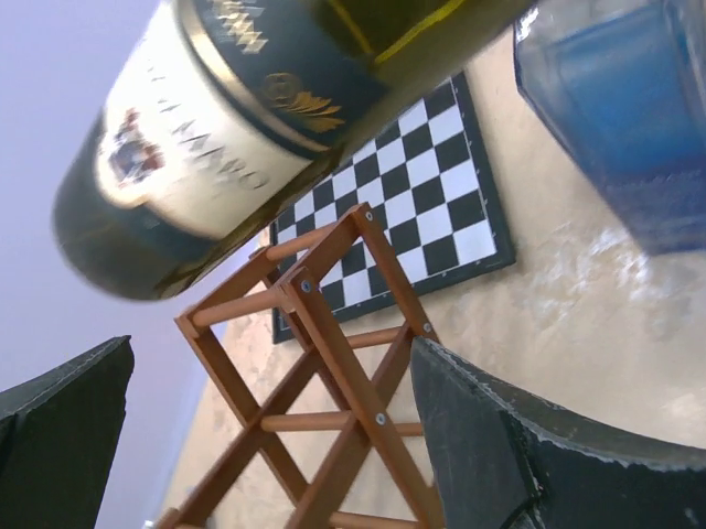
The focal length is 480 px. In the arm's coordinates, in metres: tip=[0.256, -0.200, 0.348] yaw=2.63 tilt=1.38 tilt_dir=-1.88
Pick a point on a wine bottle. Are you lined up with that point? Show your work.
Wine bottle: pixel (264, 83)
Going straight down, the gripper lands at: (596, 435)
Offset right in the picture ~ 0.040 m, after correcting for the viewing angle (in raw pixels, the point is left of the landing spot)
Offset up in the picture ~ 0.052 m
Picture right, in the arm's axes = (cos(yaw), sin(yaw)) = (cos(2.63), sin(2.63)) = (-0.872, 0.490)
Picture up, in the arm's axes = (-sin(yaw), cos(yaw)) = (-0.490, -0.872)
Move = offset right * picture right + offset up * picture up = 0.040 * (-0.872, 0.490) + 0.052 * (-0.490, -0.872) = (-0.060, -0.026) m
New position = tip + move = (0.256, -0.200) + (-0.060, -0.026) = (0.196, -0.226) m
Length of the move = sqrt((-0.060)**2 + (-0.026)**2) = 0.065 m
Lined up (within 0.02 m)? 0.065 >= 0.02, so no
